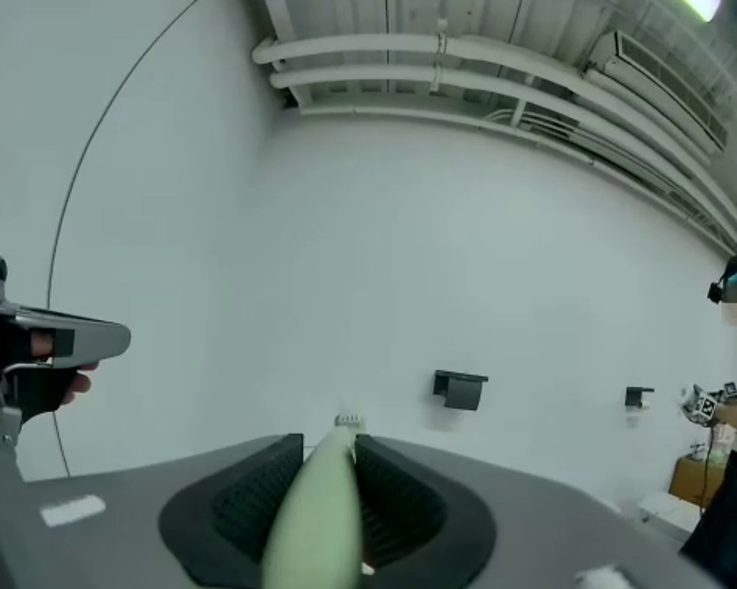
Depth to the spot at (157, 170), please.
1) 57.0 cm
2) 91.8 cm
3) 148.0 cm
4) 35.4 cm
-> 1)
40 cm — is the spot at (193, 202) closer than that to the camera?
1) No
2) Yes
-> 1)
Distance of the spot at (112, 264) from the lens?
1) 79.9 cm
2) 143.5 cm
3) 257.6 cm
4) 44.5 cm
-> 4)
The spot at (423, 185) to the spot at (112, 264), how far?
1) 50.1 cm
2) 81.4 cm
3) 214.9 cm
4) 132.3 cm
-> 4)
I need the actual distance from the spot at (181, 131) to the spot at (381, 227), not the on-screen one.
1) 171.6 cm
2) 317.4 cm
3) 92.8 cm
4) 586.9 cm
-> 3)
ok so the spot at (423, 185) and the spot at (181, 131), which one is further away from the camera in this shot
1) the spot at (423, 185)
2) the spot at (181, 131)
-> 1)
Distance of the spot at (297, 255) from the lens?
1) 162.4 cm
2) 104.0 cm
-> 2)
